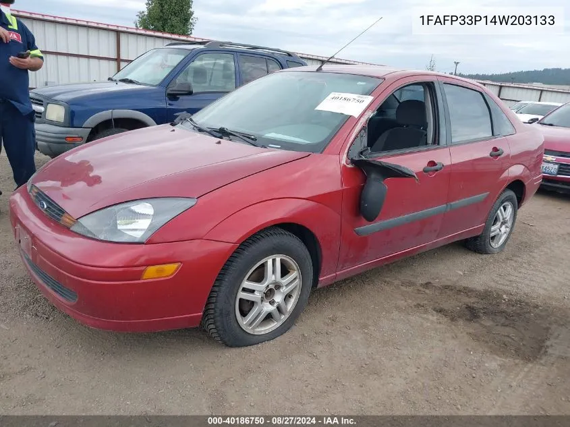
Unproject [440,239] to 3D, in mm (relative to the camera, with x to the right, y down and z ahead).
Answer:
(1272, 209, 3922)

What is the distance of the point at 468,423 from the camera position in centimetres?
234

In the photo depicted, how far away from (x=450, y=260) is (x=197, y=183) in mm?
2889

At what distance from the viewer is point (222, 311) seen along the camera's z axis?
256 cm

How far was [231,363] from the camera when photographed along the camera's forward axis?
8.66 feet

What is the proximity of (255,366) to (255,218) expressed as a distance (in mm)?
816

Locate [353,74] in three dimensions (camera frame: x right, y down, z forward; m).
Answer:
(0.51, -1.03, 3.57)

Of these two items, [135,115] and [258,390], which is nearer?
[258,390]

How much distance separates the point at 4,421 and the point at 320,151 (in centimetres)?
212

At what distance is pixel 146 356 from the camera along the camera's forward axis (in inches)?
105

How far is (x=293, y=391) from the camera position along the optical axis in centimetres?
246

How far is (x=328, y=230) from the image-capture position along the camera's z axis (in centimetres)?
293

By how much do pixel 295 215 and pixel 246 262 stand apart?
1.32 feet

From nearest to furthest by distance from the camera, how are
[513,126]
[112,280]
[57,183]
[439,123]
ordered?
[112,280] < [57,183] < [439,123] < [513,126]

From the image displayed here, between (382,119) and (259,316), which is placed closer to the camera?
(259,316)

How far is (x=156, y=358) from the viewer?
104 inches

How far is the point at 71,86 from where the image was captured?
20.2 ft

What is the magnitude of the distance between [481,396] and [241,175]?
1740 mm

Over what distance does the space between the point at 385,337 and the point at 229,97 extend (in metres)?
2.27

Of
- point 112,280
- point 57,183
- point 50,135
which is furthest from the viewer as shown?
point 50,135

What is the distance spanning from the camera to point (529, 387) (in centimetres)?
266

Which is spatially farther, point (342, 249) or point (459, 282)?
point (459, 282)

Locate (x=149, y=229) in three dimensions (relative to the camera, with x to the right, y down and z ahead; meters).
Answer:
(-0.65, 0.07, 2.32)
